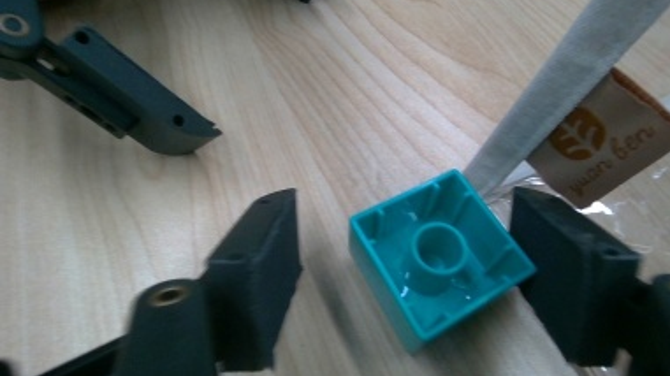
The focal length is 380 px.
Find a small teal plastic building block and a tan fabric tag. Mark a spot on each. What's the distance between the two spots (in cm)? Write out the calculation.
Small teal plastic building block: pixel (442, 259), depth ≈ 8.4 cm
Tan fabric tag: pixel (609, 141), depth ≈ 7.5 cm
Offset across the image ≈ 4.0 cm
Depth offset = 8.4 - 7.5 = 0.9 cm
Distance = √(offset across the image² + depth offset²) = √(4.0² + 0.9²) = 4.1 cm
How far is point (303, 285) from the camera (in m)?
0.103
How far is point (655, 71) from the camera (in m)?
0.158
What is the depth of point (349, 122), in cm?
13.5
